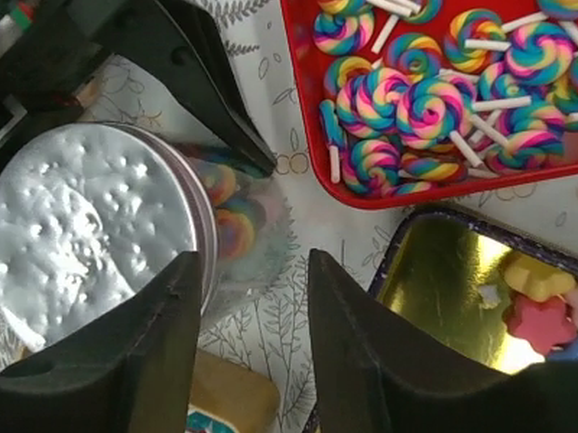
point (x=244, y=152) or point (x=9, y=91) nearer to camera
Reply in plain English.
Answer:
Point (x=9, y=91).
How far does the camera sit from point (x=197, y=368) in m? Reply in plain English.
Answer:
I'd say 0.264 meters.
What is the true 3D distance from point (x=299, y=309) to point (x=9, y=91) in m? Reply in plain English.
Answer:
I'd say 0.155 meters.
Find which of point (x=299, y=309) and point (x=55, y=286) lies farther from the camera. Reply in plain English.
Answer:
That would be point (x=299, y=309).
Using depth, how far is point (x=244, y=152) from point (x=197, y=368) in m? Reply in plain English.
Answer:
roughly 0.103 meters
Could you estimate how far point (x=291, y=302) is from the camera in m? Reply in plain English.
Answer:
Looks like 0.270 meters.
